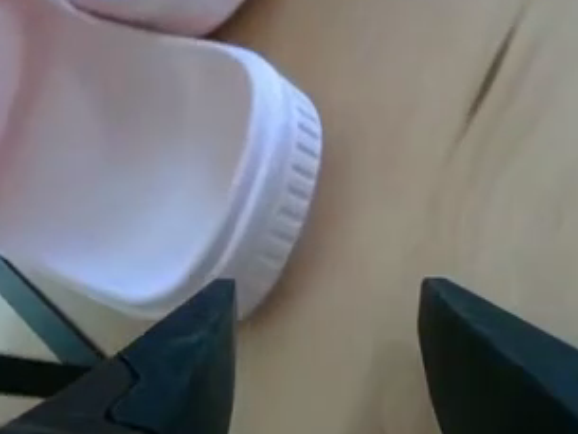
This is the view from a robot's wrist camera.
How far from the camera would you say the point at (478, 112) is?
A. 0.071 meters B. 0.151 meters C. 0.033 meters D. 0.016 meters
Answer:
B.
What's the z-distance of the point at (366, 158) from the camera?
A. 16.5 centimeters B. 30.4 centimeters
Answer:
A.
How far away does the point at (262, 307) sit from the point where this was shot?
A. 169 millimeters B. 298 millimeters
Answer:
A.
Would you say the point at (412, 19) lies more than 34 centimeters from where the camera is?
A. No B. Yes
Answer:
A.
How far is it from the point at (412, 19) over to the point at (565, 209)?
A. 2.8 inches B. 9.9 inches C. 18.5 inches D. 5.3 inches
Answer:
A.
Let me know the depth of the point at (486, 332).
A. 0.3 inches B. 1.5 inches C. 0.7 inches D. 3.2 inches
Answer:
D.
